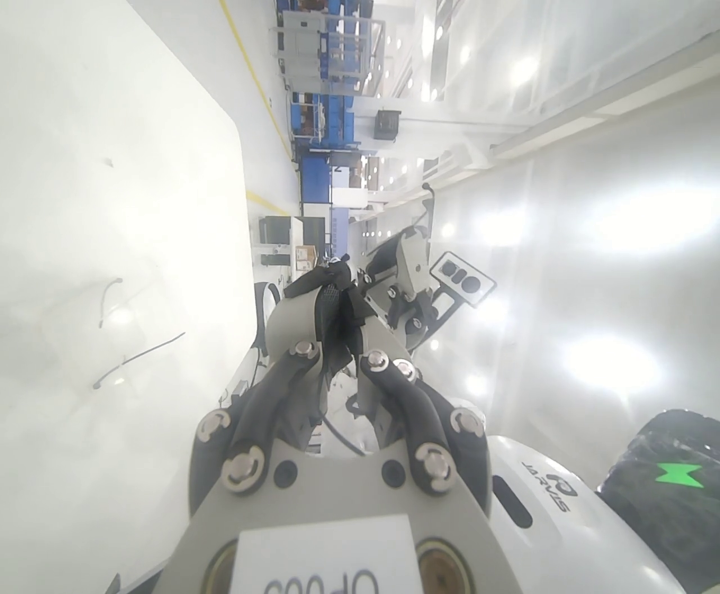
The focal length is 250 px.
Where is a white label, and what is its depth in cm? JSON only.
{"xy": [368, 556], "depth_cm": 4.9}
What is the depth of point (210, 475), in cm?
6.5
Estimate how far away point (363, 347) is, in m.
0.098
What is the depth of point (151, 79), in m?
0.322
